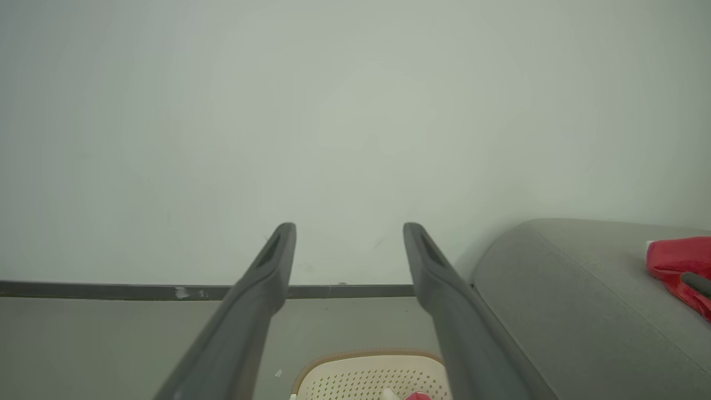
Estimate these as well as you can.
Which of these is closer to the viewer: pixel (537, 283) or pixel (426, 41)?
Pixel (426, 41)
Tell me the distance from the viewpoint to pixel (449, 95). Use m.
Approximately 0.501 m
Camera-wise, pixel (382, 325) or pixel (173, 127), which is closer?
Pixel (173, 127)
How far away from the viewer does pixel (612, 313) sit in m?
Approximately 0.430 m
Estimate, in the real 3D scene, the distance from pixel (612, 313) to pixel (537, 283). Use m.
Approximately 0.131 m
How far is pixel (311, 274) from me, looking through this camera in m?
Approximately 0.671 m
